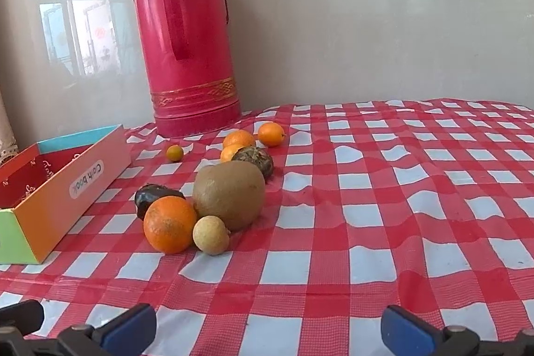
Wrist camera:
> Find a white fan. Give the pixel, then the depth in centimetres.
Can't see any white fan
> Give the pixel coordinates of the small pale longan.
(x=211, y=235)
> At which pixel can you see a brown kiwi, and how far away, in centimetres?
(x=228, y=196), 25.2 cm
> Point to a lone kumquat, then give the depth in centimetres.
(x=174, y=153), 42.6 cm
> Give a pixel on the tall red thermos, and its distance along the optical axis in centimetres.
(x=185, y=34), 44.4 cm
